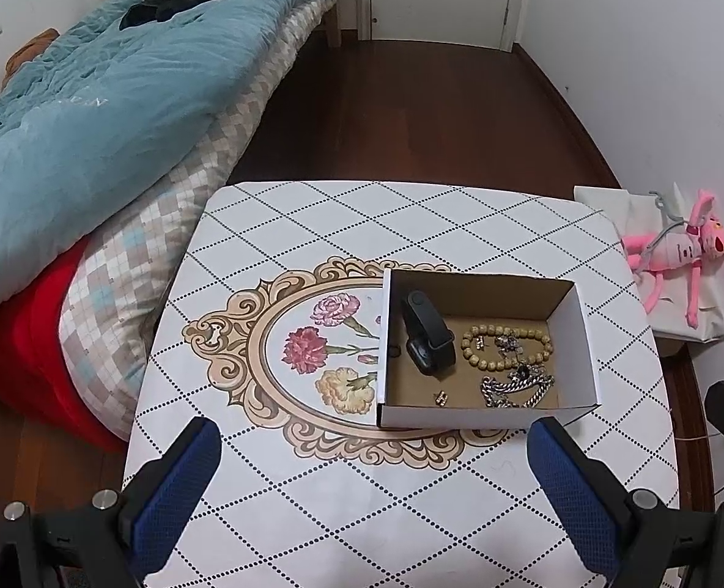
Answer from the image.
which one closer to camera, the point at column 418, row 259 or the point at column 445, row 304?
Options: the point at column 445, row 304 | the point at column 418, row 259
the point at column 445, row 304
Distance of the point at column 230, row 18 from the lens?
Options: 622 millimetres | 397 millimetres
622 millimetres
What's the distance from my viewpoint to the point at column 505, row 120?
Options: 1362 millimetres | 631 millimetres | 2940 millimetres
1362 millimetres
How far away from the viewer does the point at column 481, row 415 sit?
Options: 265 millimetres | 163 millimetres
265 millimetres
